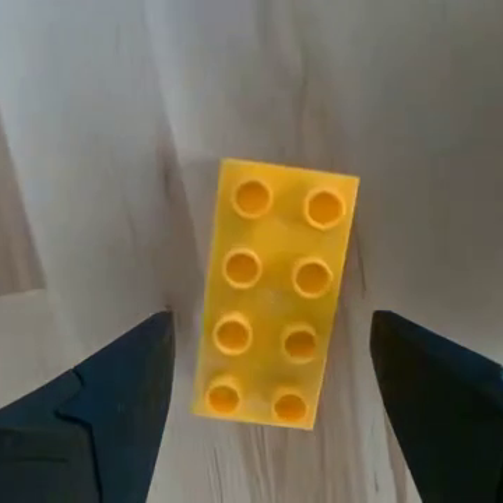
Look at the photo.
how wide the yellow block is? (in cm) Leave out the unit. -> 3.0
From this vantage point, how far off is the yellow block? (in cm) Leave out the unit. -> 10.2
How long is it, the yellow block? (in cm) Leave out the unit. -> 6.1
